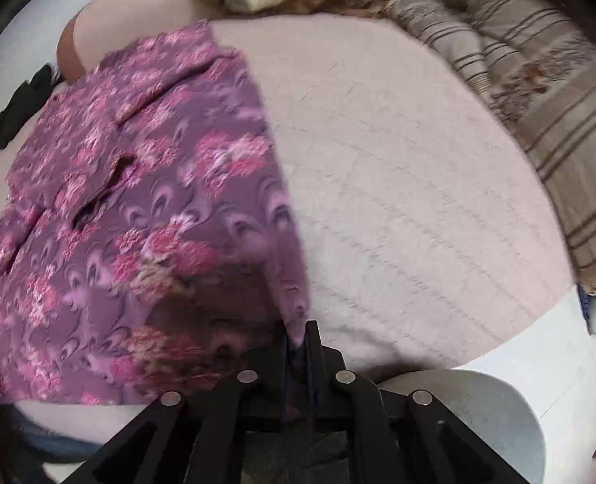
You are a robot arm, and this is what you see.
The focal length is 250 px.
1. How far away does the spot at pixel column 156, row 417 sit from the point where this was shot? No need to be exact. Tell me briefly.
I'd estimate 5 cm.
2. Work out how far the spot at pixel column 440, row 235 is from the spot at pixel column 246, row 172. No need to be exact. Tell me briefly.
That's roughly 13 cm.
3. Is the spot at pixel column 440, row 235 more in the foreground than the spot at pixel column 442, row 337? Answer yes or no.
No
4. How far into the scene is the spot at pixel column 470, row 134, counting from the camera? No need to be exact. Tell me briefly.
Close to 18 cm.
